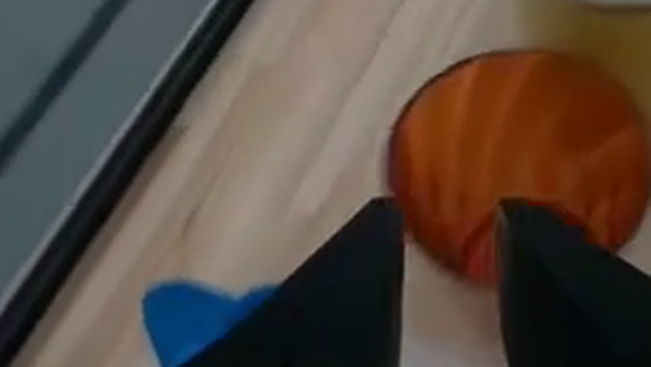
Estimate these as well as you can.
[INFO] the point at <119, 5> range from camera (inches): 73
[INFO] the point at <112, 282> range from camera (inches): 22
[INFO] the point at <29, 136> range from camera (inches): 68
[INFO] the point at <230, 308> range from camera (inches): 20
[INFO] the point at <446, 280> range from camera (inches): 14
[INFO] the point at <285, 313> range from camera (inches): 3
